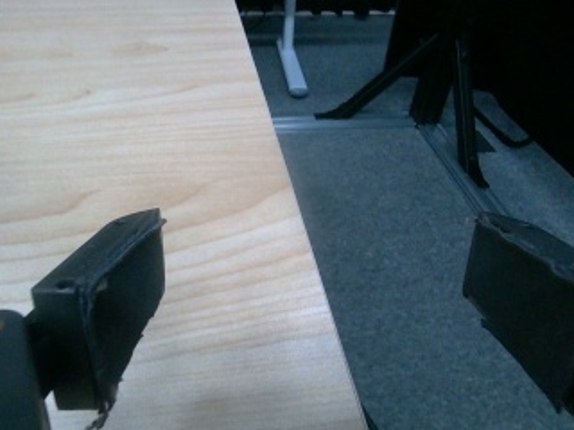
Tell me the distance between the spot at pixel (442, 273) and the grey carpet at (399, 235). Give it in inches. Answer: 5.4 inches.
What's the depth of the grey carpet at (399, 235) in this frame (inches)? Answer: 39.5 inches.
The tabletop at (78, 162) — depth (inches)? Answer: 7.4 inches.
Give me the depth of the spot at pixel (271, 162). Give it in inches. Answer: 7.7 inches.
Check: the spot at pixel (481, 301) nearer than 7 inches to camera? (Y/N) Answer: Y.
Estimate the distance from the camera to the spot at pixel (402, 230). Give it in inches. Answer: 40.0 inches.
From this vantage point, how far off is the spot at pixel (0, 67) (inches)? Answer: 10.0 inches.
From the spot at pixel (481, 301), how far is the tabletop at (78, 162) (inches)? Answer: 7.2 inches.
